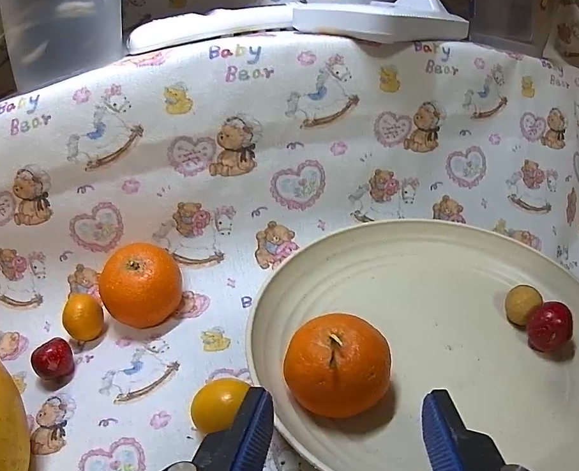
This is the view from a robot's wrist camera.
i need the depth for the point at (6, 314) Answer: The point at (6, 314) sits about 0.221 metres away.
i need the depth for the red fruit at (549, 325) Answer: The red fruit at (549, 325) sits about 0.166 metres away.
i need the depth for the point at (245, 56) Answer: The point at (245, 56) sits about 0.212 metres away.
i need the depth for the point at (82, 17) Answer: The point at (82, 17) sits about 0.185 metres away.
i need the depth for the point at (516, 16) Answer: The point at (516, 16) sits about 0.258 metres away.
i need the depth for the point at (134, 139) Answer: The point at (134, 139) sits about 0.212 metres away.
